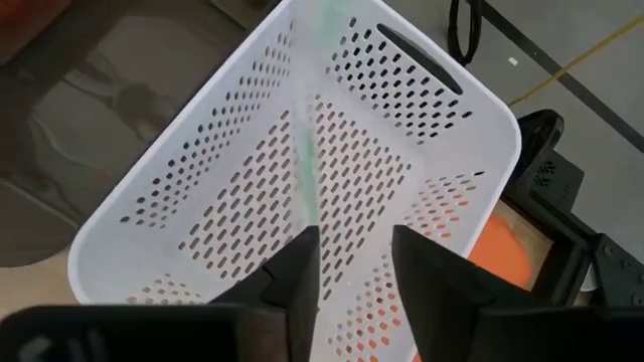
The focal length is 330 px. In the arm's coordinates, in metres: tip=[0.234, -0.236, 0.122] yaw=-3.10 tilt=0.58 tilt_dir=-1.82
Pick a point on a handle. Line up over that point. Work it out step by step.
Handle: pixel (404, 43)
Going straight down, the gripper lands at: (306, 242)
Offset right in the image ~ 0.044 m
Offset up in the image ~ 0.109 m
Image right, in the arm's axes = (cos(yaw), sin(yaw)) = (cos(-3.10), sin(-3.10)) = (-0.999, -0.042)
Image up, in the arm's axes = (-sin(yaw), cos(yaw)) = (0.042, -0.999)
Move = offset right * image right + offset up * image up = 0.044 * (-0.999, -0.042) + 0.109 * (0.042, -0.999) = (-0.039, -0.111) m
Goal = tip + move = (0.234, -0.236) + (-0.039, -0.111) = (0.195, -0.347) m
Distance to move = sqrt((-0.039)**2 + (-0.111)**2) = 0.118 m
Already lined up (within 0.02 m)? 0.118 >= 0.02, so no
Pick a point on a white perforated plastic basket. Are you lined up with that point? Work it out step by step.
White perforated plastic basket: pixel (318, 86)
Going straight down, the gripper lands at: (306, 242)
Offset right in the image ~ 0.007 m
Offset up in the image ~ 0.114 m
Image right, in the arm's axes = (cos(yaw), sin(yaw)) = (cos(-3.10), sin(-3.10)) = (-0.999, -0.042)
Image up, in the arm's axes = (-sin(yaw), cos(yaw)) = (0.042, -0.999)
Move = offset right * image right + offset up * image up = 0.007 * (-0.999, -0.042) + 0.114 * (0.042, -0.999) = (-0.002, -0.114) m
Goal = tip + move = (0.234, -0.236) + (-0.002, -0.114) = (0.232, -0.350) m
Distance to move = sqrt((-0.002)**2 + (-0.114)**2) = 0.114 m
Lined up (within 0.02 m)? 0.114 >= 0.02, so no
